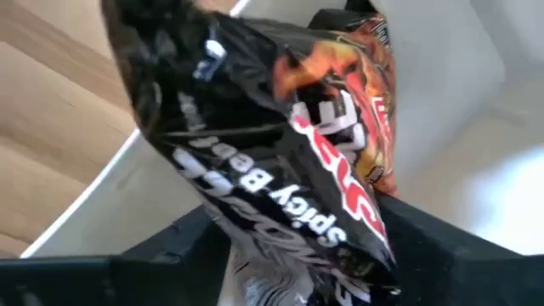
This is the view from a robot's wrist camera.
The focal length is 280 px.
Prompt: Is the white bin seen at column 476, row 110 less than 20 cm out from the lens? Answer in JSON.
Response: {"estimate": true}

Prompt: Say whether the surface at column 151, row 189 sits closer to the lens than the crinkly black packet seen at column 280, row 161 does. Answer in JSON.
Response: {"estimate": false}

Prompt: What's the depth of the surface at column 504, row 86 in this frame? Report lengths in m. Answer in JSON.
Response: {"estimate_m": 0.144}

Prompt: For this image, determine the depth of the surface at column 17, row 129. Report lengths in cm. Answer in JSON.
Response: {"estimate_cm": 12.2}

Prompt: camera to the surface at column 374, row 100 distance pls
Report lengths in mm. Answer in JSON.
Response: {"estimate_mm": 88}

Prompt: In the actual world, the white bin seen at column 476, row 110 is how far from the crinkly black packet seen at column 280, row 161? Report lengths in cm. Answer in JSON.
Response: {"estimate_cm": 14.2}

